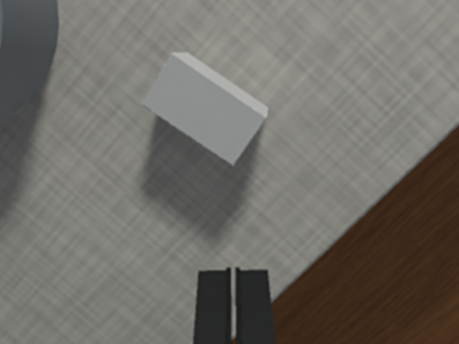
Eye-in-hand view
The lateral offset of the point at (201, 21) from the gripper fingertips is 0.013 m left.
Aligning the claw with the block in the gripper frame takes 0.010 m left and 0.019 m up.
The point at (199, 132) sits 0.077 m from the gripper's fingertips.
For pointing at the point at (444, 16), the required shift in the wrist image is up.
The block is at a depth of 0.192 m.
The range from the camera to the point at (201, 21) is 0.219 m.
To grasp the point at (444, 16), the jaws have to slide right.
